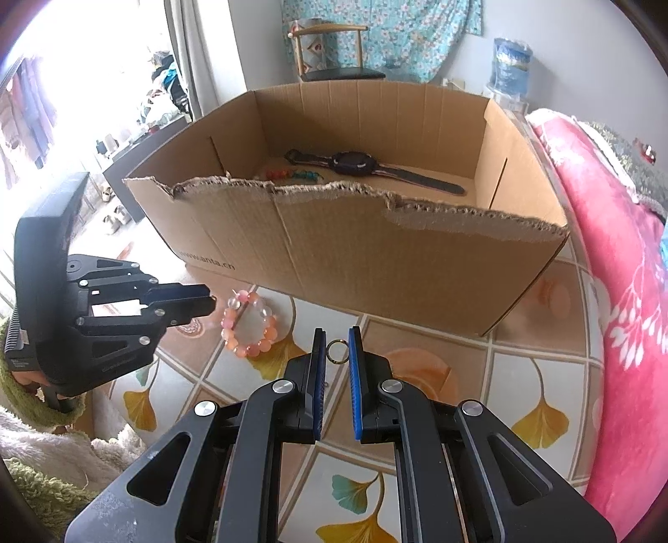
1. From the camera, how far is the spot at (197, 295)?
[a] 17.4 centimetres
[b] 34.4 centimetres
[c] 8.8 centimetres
a
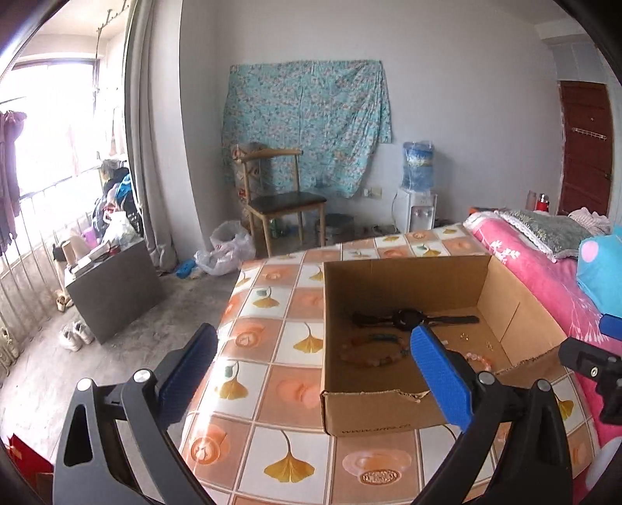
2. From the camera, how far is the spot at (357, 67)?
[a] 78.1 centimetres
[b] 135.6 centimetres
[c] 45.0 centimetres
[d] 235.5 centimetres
b
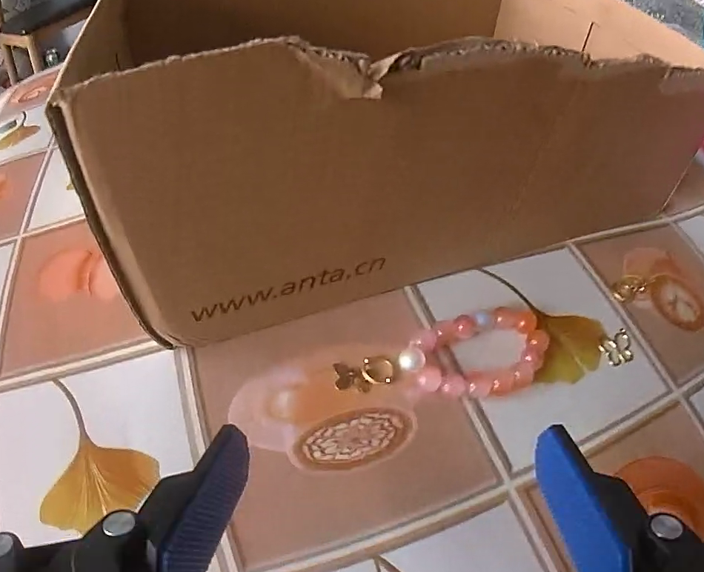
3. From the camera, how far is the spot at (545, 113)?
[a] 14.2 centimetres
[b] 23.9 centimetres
a
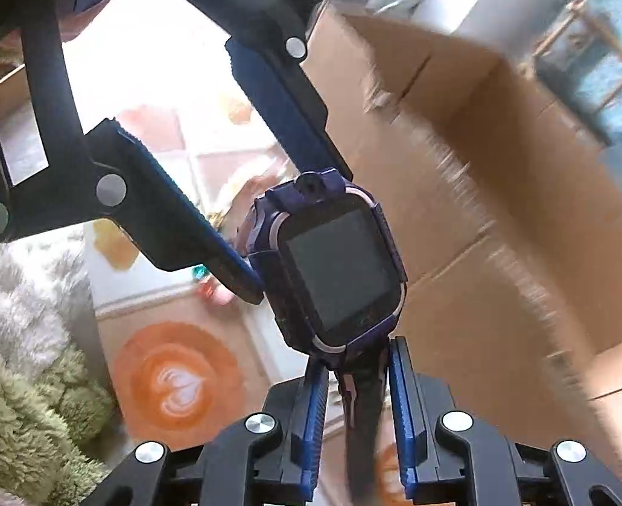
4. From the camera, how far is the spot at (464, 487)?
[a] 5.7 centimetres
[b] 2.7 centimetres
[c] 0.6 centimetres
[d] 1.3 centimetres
a
